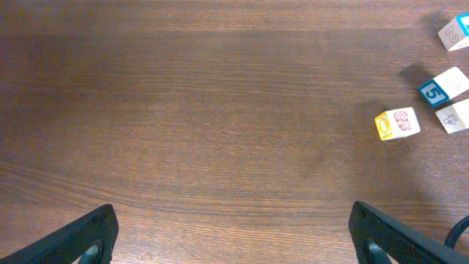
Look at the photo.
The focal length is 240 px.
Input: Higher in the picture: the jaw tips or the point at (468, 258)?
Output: the jaw tips
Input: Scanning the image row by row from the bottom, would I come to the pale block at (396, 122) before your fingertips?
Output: no
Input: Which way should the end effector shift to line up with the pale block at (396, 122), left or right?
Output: right
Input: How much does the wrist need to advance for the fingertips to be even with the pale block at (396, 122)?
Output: 7 in
